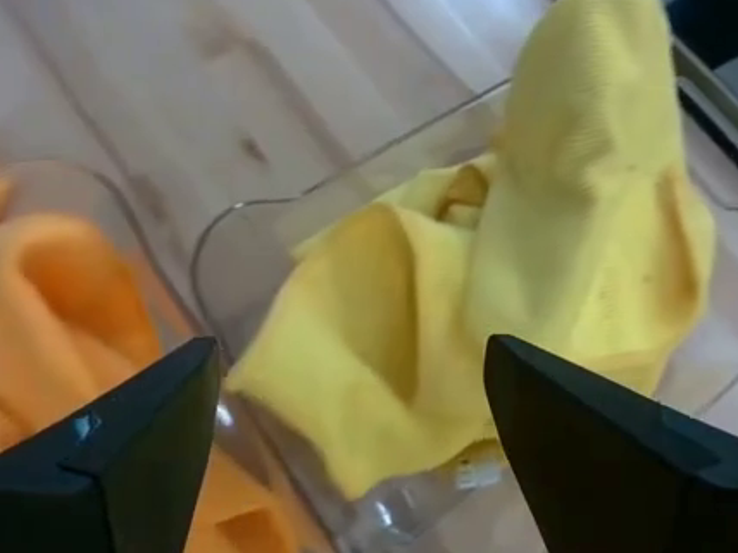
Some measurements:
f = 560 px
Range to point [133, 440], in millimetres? 62 mm.
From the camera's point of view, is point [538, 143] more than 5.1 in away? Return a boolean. True
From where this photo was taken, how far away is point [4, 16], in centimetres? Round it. 32 cm.
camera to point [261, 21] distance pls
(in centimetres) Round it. 36 cm.
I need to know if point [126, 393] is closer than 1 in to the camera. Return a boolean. False
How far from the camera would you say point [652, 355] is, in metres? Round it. 0.22 m.
